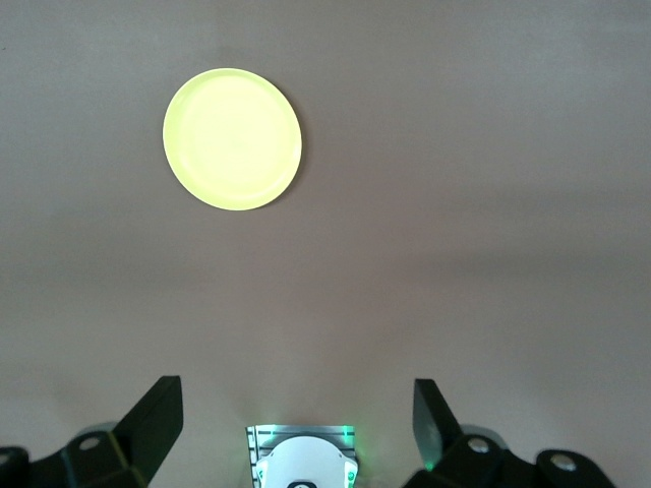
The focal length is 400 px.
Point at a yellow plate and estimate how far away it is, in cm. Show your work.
Position in the image: (231, 131)
Edge pixels: (181, 88), (283, 190)
Span in the image = √((283 - 181)² + (190 - 88)²) = 144 px
Actual span ≈ 18.6 cm
Depth = focal length · actual span / span in the image = 400 · 18.6 / 144 = 51.7 cm
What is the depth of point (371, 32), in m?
0.491
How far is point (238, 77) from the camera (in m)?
0.507
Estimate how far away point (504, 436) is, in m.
0.705
